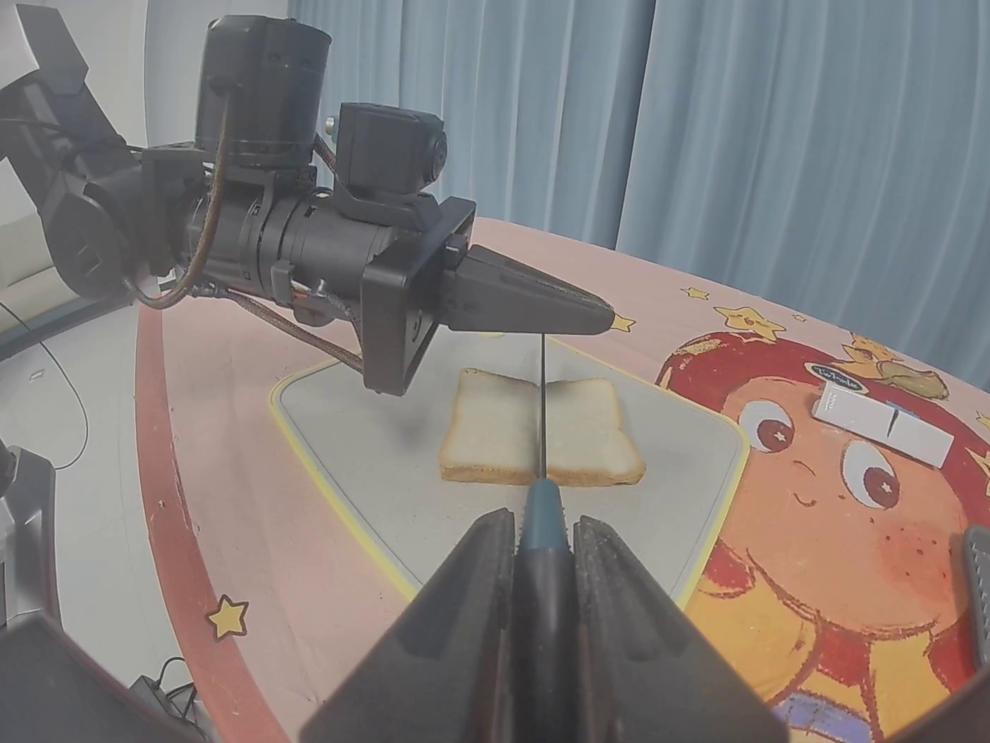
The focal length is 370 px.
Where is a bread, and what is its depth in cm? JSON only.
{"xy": [492, 442], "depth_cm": 17.4}
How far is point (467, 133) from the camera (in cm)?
131.8
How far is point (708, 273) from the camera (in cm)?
95.6
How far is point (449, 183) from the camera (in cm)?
146.3
